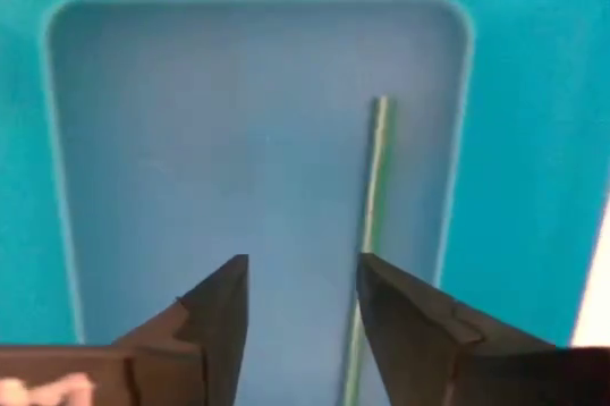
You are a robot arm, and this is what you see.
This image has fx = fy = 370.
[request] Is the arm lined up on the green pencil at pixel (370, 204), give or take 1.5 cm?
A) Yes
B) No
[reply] B)
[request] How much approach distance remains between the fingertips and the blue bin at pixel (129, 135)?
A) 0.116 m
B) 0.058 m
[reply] B)
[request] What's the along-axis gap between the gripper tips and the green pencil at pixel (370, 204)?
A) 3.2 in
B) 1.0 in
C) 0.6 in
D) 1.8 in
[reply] D)
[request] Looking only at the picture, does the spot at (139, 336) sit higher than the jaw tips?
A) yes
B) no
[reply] B)
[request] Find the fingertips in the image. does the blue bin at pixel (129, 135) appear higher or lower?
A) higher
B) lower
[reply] A)
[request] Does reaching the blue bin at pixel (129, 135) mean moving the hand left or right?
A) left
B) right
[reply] A)
